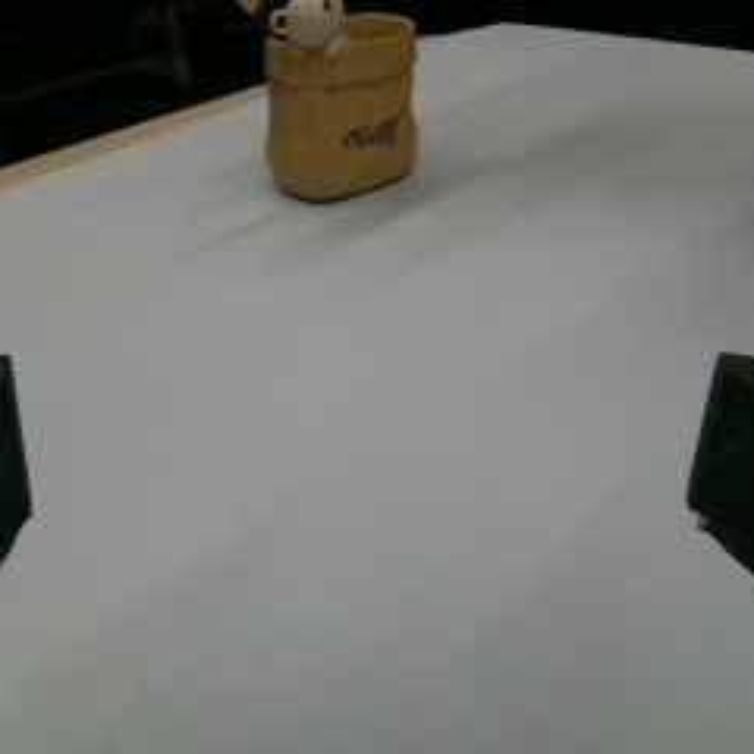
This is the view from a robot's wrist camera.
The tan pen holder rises 7.7 cm from the tabletop.
